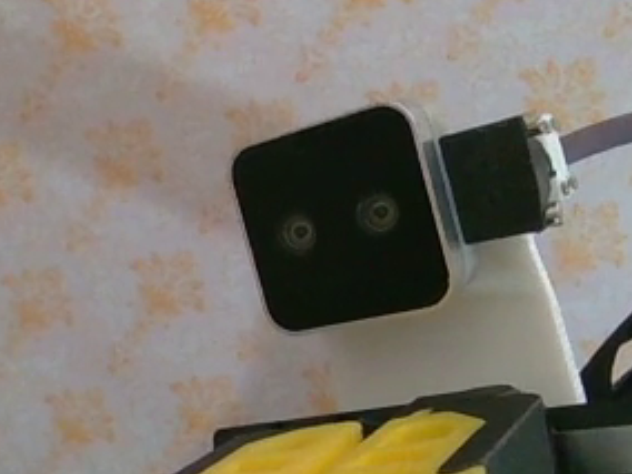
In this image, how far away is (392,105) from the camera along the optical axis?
0.18 meters

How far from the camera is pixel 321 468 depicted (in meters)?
0.13

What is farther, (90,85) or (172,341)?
(172,341)

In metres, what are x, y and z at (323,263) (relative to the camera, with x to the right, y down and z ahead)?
(0.001, 0.006, 0.184)

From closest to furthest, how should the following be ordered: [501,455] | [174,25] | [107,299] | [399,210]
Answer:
[501,455] < [399,210] < [174,25] < [107,299]

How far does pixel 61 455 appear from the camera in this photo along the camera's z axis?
63.4cm

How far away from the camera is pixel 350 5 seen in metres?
0.57

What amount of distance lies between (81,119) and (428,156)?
1.466 ft

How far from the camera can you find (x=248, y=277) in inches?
23.88

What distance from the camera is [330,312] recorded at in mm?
185

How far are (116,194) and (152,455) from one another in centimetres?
19.6

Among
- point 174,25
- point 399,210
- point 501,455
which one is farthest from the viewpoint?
point 174,25

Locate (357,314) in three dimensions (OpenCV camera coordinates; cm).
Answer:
(0.8, 1.6, 18.4)

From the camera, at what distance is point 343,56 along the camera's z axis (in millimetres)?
575

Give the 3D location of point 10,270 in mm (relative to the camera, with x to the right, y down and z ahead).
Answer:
(-219, 24, 604)

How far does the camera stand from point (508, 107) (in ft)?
1.92

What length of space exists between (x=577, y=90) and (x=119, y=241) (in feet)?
1.03

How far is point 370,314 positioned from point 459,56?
42.1cm

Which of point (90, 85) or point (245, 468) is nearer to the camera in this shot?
point (245, 468)

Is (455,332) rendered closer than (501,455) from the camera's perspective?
No

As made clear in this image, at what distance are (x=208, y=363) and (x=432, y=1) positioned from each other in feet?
0.94

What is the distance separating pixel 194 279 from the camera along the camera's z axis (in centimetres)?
60.6

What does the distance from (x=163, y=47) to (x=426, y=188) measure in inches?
16.96
